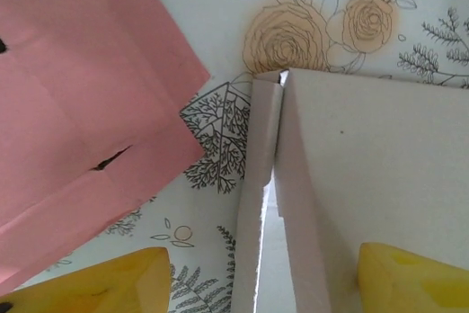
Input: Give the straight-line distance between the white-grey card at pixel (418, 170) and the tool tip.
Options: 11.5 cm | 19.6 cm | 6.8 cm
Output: 6.8 cm
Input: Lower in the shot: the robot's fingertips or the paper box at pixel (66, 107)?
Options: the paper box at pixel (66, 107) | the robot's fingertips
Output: the robot's fingertips
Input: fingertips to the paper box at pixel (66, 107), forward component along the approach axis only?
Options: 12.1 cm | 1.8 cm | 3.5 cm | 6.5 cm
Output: 3.5 cm
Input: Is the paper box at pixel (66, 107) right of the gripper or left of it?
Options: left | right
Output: left
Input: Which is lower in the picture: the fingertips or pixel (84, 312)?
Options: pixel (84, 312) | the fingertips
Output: pixel (84, 312)
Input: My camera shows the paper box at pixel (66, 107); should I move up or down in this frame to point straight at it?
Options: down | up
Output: up
